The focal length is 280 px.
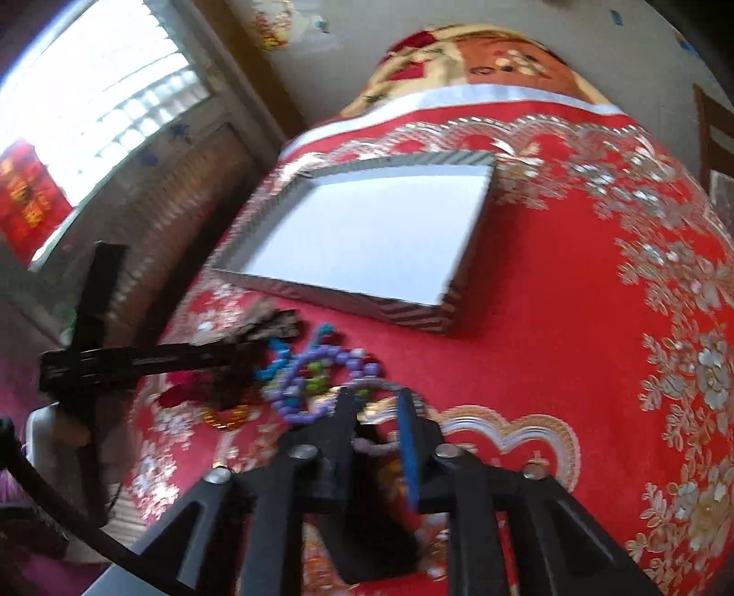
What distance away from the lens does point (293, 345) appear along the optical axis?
9.91 inches

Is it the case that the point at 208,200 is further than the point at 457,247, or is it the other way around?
the point at 208,200

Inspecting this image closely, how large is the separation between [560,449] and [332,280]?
244 millimetres

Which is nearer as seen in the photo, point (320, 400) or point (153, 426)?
point (320, 400)

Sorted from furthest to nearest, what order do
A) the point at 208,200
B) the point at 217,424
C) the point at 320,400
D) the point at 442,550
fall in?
the point at 208,200, the point at 217,424, the point at 320,400, the point at 442,550

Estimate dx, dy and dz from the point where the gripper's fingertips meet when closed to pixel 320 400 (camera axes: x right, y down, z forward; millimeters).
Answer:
(-38, 21, 80)

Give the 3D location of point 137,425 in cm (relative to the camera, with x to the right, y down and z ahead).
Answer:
(-35.4, 15.3, 30.4)

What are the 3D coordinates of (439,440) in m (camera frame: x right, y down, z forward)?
(0.023, 0.037, 0.085)

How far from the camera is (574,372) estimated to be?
146mm

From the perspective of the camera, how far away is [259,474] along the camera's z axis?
70 millimetres

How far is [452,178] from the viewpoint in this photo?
304mm

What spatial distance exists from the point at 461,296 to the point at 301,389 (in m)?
0.143

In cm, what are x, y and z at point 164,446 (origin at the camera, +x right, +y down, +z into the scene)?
(-24.8, 14.8, 25.4)

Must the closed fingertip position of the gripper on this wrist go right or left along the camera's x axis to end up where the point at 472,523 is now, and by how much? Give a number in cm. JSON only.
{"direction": "right", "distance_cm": 2.2}

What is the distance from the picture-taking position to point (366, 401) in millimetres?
193

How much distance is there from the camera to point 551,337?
0.542ft

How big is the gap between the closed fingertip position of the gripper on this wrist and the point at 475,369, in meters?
0.085

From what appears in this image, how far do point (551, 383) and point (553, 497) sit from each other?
11.7 cm

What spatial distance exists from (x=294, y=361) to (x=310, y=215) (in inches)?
9.84

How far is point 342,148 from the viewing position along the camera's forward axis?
435mm

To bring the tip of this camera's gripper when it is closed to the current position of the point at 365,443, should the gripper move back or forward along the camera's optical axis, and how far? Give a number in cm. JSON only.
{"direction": "forward", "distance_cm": 2.9}

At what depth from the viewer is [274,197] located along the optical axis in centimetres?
40.9

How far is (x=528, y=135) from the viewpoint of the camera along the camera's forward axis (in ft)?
0.943

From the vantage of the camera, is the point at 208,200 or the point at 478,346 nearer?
the point at 478,346

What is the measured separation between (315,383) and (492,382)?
12.8cm

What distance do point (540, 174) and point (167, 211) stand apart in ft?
2.301

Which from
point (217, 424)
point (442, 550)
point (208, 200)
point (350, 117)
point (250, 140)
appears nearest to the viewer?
point (442, 550)
